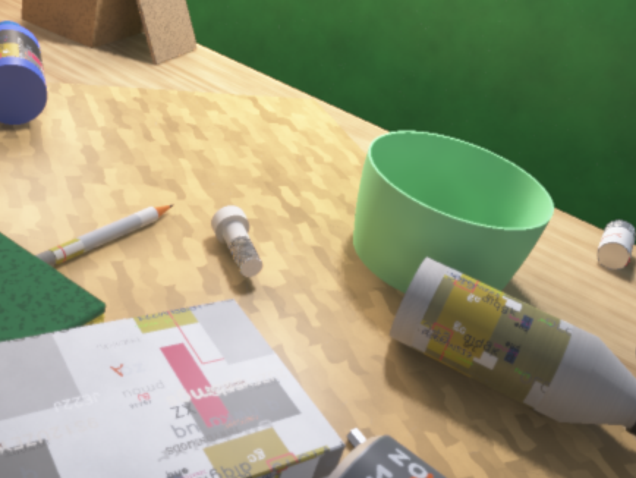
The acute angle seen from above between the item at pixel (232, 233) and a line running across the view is 67°.
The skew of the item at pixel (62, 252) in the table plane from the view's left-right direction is 57°.
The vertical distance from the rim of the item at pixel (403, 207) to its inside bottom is 0.068 m.
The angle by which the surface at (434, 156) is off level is 86°.
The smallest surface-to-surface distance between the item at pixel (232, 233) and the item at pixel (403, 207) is 0.081 m.
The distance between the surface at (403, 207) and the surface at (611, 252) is 0.239 m.
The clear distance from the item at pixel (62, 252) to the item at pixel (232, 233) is 0.035 m.
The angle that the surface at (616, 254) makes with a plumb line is 0°.
